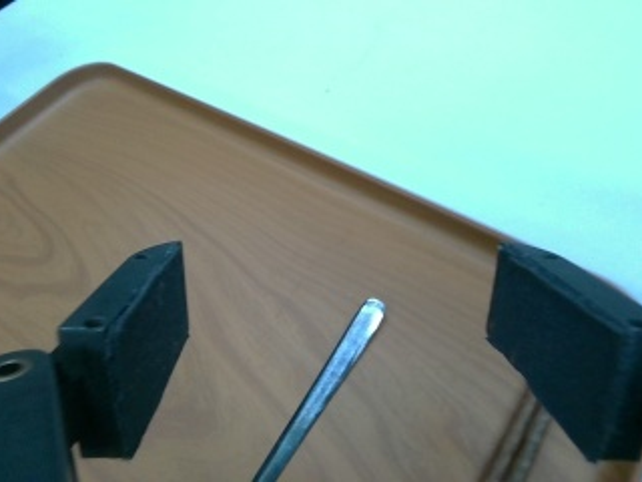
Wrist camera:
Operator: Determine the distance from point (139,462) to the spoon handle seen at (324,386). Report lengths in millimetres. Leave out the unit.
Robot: 77
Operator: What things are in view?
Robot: A brown tray, a thin metal utensil handle, dark gripper fingers, a pale surface and part of something thin at the lower right.
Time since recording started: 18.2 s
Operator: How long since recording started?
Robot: 18.2 s
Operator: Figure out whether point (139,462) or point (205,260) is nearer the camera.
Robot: point (139,462)
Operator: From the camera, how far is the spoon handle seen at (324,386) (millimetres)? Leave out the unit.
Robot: 170
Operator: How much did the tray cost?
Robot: Can't tell from the photo.
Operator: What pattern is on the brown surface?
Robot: It has a wood-grain pattern with curved, darker lines.
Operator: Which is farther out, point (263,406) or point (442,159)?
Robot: point (442,159)
